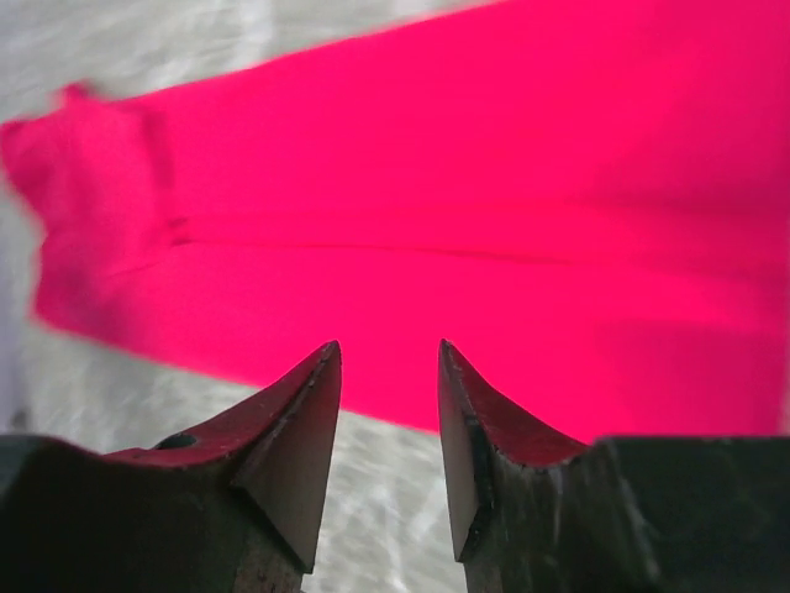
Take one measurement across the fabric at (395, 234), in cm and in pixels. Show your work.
Actual span ≈ 23.6 cm
Edge pixels: (395, 30), (395, 421)
Span in pixels = 421 - 30 = 391 px
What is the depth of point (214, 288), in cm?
38.2
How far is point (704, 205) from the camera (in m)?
0.21
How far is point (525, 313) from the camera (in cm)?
26.1
